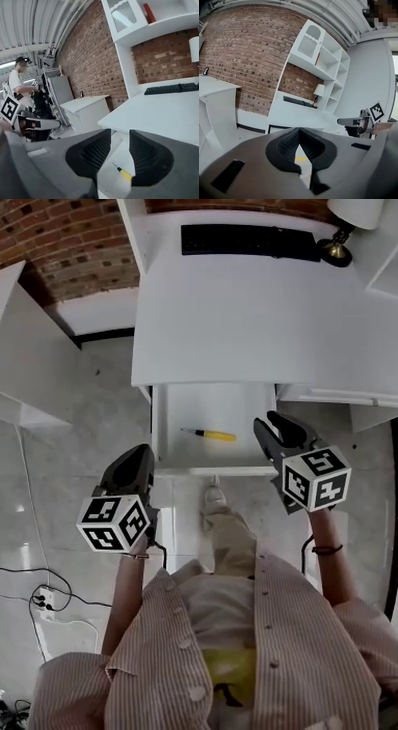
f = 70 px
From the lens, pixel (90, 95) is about 1.69m away.
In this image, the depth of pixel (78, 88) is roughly 2.05m.
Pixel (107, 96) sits 1.28m from the camera.
